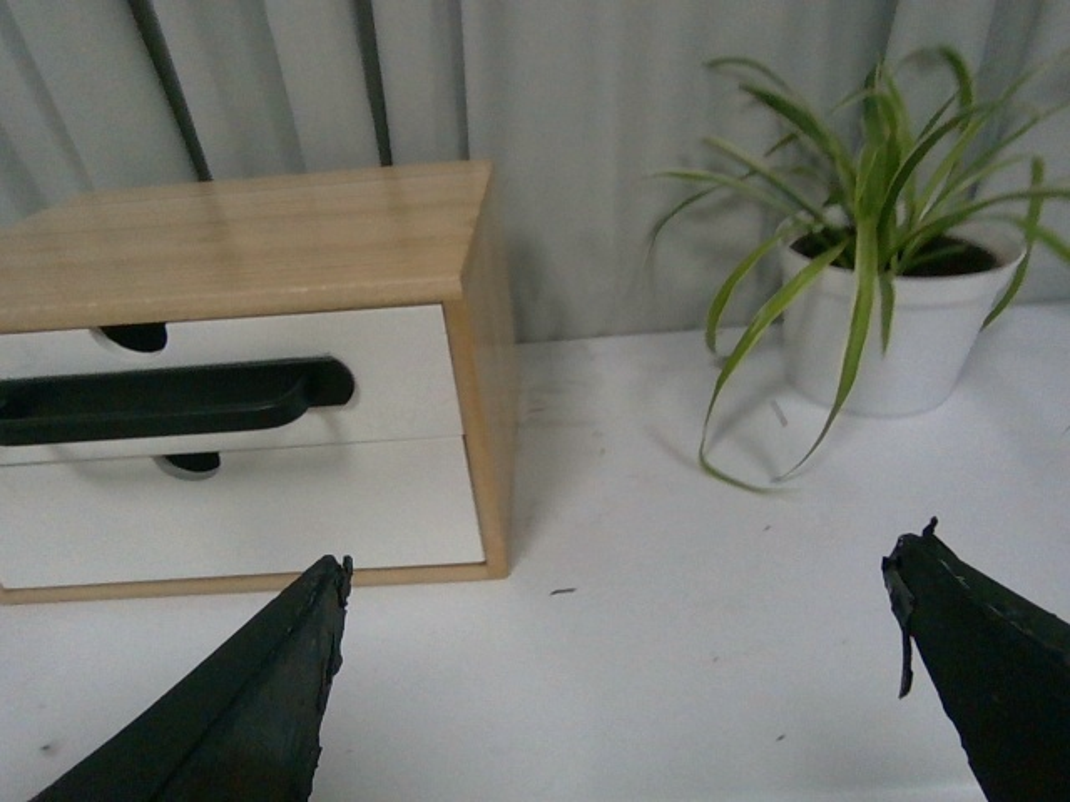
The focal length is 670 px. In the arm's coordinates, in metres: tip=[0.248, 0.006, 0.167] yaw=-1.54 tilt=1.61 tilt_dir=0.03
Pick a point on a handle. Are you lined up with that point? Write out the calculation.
Handle: pixel (169, 403)
Spot straight below the gripper: below the image
Offset right in the image: about -0.196 m
Offset up in the image: about 0.218 m
Image right, in the arm's axes = (cos(yaw), sin(yaw)) = (cos(-1.54), sin(-1.54)) = (0.031, -1.000)
Image up, in the arm's axes = (-sin(yaw), cos(yaw)) = (1.000, 0.031)
Move = offset right * image right + offset up * image up = -0.196 * (0.031, -1.000) + 0.218 * (1.000, 0.031) = (0.212, 0.203) m
New position = tip + move = (0.248, 0.006) + (0.212, 0.203) = (0.460, 0.209) m
Distance to move = sqrt(0.212^2 + 0.203^2) = 0.294 m
Lined up (within 0.02 m)? 0.294 >= 0.02, so no
